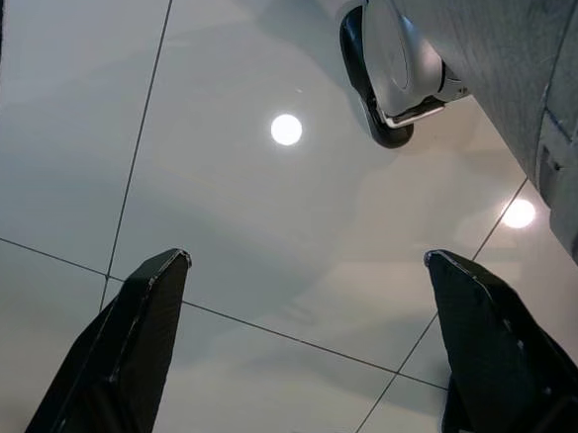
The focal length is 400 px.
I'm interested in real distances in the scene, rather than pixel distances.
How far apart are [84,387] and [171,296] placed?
0.110 ft

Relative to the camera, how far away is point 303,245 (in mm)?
709

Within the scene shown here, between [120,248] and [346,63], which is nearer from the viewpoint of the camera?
[346,63]

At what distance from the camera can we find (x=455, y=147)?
625 millimetres

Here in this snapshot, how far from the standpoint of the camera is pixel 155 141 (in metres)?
0.64

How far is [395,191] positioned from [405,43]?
0.45 metres

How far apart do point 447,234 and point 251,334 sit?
1.360 feet

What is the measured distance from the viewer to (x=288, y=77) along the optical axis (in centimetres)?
59.1

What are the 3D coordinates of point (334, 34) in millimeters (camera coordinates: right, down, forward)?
(63, -259, 560)

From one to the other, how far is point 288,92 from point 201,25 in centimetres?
15.7

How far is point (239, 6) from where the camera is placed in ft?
1.81

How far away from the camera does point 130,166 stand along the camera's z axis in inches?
25.95

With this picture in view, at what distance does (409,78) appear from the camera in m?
0.24

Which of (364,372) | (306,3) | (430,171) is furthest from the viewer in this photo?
(364,372)

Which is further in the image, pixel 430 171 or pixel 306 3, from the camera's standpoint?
pixel 430 171

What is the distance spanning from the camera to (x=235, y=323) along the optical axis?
785 millimetres

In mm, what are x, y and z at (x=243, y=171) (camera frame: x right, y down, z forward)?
(-75, -75, 654)

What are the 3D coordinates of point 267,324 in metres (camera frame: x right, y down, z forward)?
(-0.043, 0.211, 0.784)

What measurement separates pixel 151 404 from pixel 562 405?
76 mm

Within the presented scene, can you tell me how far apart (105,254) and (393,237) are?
1.717 feet

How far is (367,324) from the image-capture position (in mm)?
780

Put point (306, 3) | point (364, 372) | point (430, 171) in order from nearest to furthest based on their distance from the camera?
point (306, 3)
point (430, 171)
point (364, 372)

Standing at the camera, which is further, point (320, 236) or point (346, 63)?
point (320, 236)
